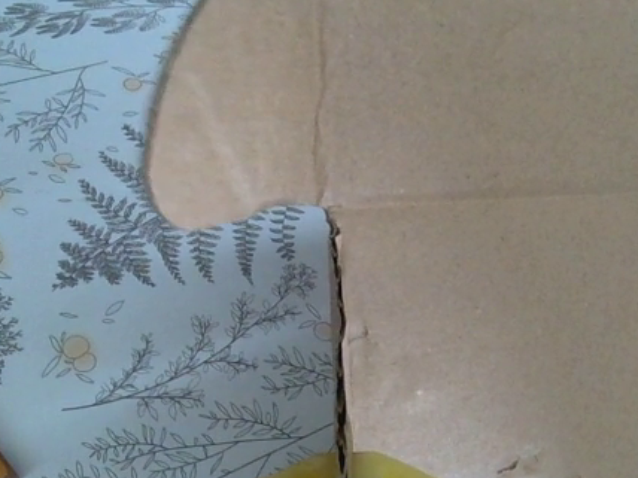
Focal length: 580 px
What distance is the surface at (276, 456) from the camera at? (in cm) 23.5 centimeters
What distance is the surface at (436, 468) from the camera at? (in cm) 12.4 centimeters
What distance is the surface at (547, 460) from the camera at? (in cm) 13.4 centimeters
What distance is the surface at (145, 87) from the camera at? (in cm) 30.6 centimeters
What distance is the surface at (501, 131) from the camera at? (in cm) 13.1 centimeters
